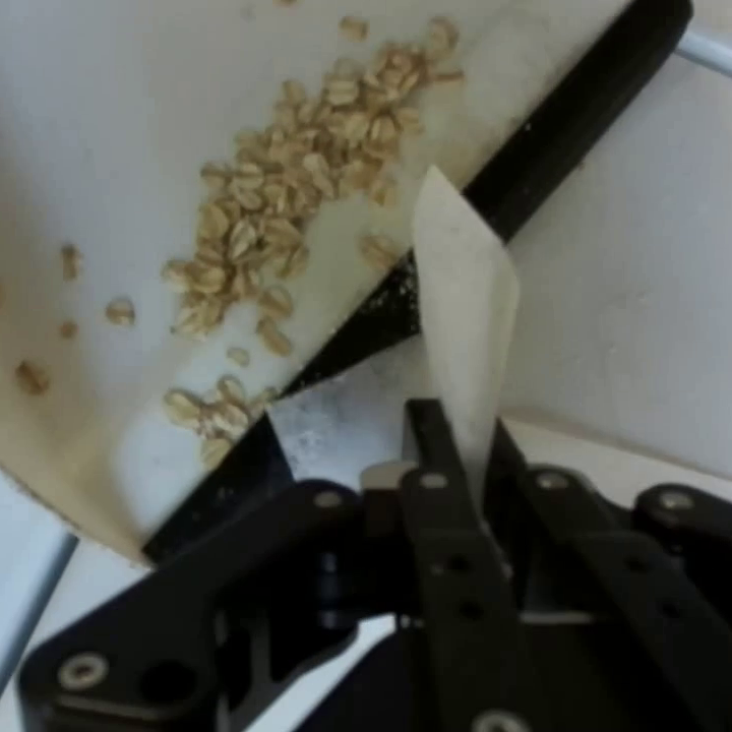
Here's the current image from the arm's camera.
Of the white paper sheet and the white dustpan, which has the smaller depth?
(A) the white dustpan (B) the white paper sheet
B

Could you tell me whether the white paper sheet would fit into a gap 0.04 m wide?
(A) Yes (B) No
A

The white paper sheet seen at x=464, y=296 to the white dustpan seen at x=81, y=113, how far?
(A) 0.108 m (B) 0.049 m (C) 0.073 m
A

